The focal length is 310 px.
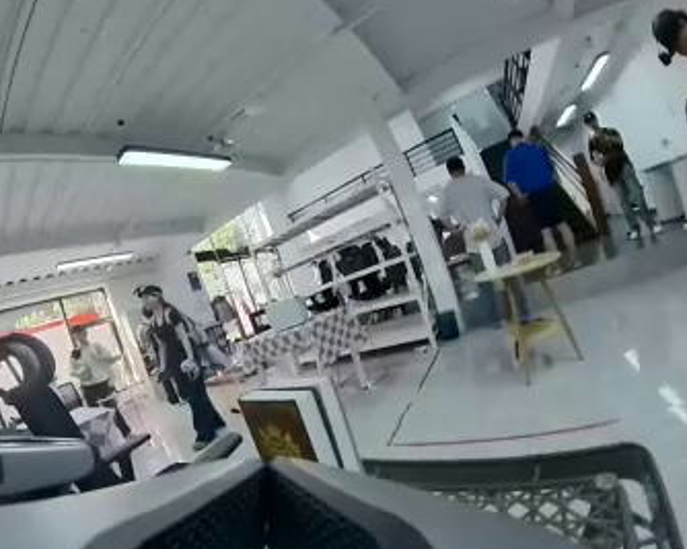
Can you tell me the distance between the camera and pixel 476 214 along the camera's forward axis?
3.102 m

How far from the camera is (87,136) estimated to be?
193.9 cm

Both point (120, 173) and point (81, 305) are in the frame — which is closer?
point (120, 173)

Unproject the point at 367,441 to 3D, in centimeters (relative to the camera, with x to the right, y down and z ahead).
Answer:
(18.2, 104.0, 182.0)

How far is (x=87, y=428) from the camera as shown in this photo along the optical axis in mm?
1047

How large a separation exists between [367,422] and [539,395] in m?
1.126

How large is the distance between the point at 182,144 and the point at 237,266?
241.8 centimetres

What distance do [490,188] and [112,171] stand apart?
377.4 cm

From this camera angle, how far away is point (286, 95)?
9.300ft

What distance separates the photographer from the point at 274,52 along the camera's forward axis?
2.194 meters

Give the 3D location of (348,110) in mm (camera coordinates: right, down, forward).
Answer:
(115, -1944, 3554)

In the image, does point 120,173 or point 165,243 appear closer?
point 120,173

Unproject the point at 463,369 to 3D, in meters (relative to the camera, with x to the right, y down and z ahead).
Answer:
(0.996, 0.743, 2.456)

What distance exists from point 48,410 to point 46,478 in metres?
0.586

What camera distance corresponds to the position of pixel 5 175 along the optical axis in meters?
1.641

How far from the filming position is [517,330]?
6.411 ft

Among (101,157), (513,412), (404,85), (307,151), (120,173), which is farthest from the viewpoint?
(307,151)

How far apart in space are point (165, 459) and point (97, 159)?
109.40 inches

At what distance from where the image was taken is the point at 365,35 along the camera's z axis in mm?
2437

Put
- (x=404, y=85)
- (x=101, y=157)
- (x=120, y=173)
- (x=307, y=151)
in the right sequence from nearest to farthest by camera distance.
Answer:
(x=101, y=157) < (x=120, y=173) < (x=404, y=85) < (x=307, y=151)

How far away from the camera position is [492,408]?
175.1 cm

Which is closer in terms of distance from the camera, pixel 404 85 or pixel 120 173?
pixel 120 173

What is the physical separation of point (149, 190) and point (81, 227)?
114.4cm
